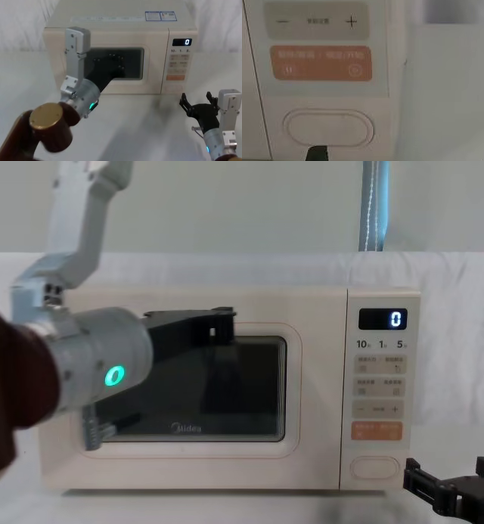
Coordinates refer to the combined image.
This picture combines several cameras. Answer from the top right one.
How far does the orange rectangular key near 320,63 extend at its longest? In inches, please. Roughly 2.3 in
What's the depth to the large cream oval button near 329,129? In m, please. Roughly 0.249 m
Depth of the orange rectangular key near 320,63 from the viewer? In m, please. Roughly 0.231 m
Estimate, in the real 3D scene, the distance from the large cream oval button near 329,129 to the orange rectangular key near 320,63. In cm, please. Roughly 4.7 cm
